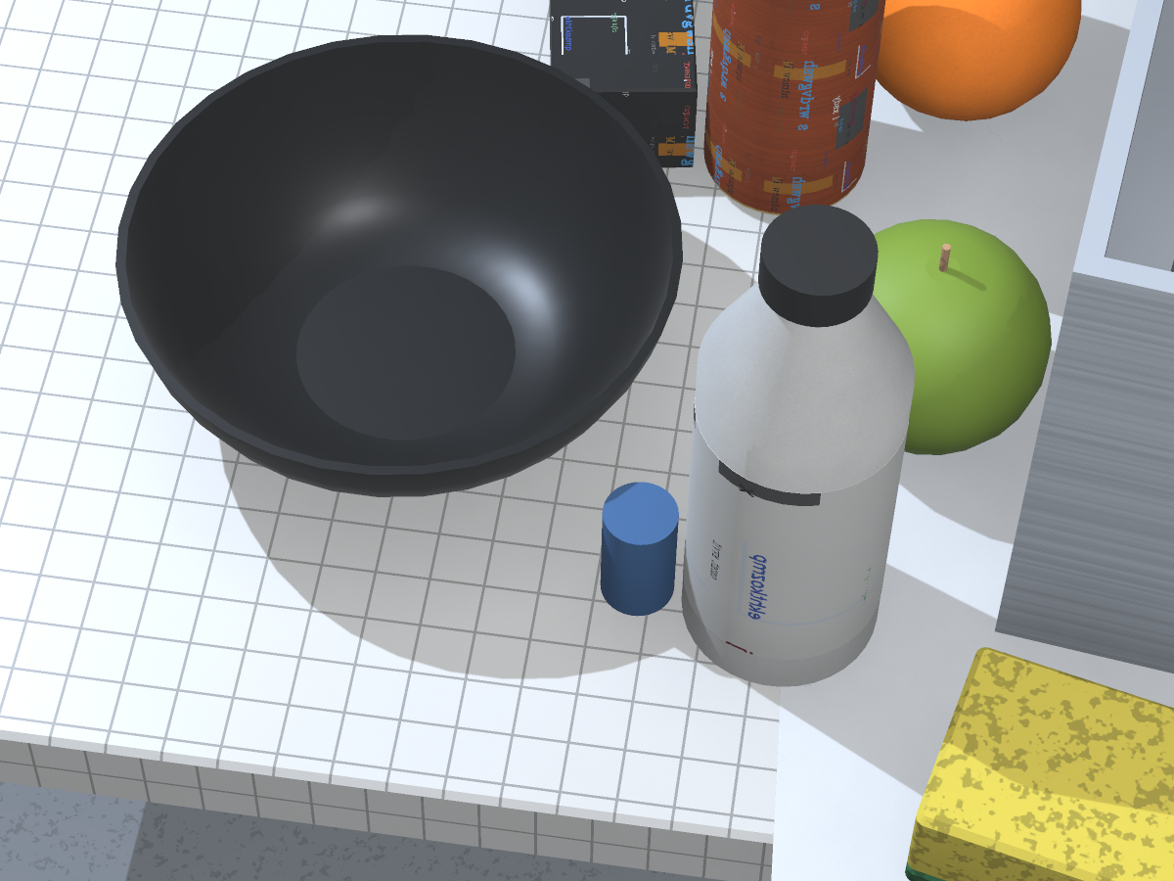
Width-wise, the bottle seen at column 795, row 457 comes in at 6 cm.
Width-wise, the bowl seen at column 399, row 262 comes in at 17 cm.
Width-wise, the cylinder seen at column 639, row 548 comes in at 2 cm.
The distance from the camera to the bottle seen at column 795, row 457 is 84 cm.
